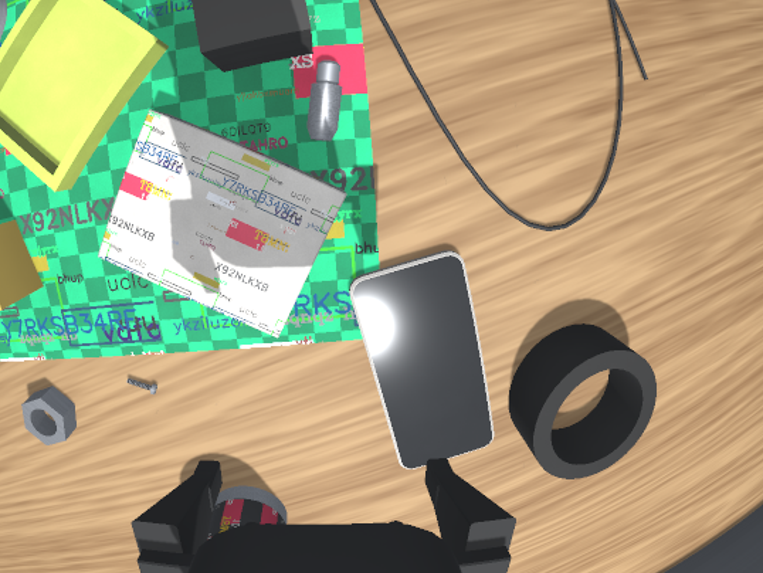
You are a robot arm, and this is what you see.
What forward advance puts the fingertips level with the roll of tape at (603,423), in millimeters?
~127 millimeters
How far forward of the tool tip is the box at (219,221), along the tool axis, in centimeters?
~9 centimeters
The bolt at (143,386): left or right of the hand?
left
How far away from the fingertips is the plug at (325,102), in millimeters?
~184 millimeters
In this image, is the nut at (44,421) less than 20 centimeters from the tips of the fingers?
no
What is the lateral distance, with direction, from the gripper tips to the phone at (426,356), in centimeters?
right by 7 centimeters
